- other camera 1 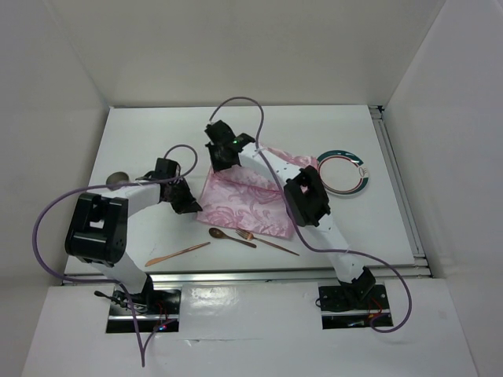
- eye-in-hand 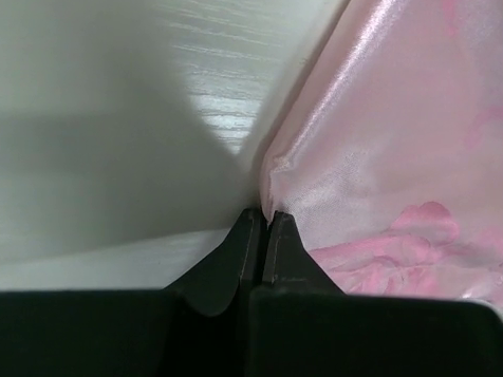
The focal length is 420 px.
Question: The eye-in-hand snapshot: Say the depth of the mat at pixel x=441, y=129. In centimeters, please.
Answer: 16.4

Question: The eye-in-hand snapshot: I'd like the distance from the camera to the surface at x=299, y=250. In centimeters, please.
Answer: 10.5

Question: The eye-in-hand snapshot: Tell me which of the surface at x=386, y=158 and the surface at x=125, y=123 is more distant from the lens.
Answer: surface at x=386, y=158

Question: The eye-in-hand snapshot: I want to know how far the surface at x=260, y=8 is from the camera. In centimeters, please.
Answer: 9.9

